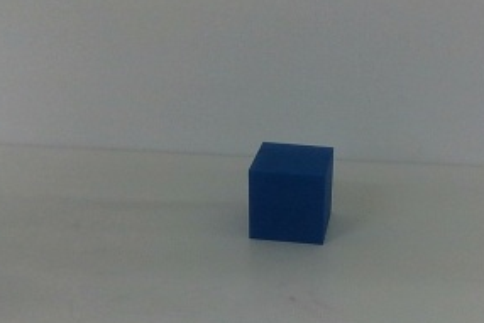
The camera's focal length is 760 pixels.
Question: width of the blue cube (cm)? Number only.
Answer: 5.3

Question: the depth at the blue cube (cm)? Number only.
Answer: 48.9

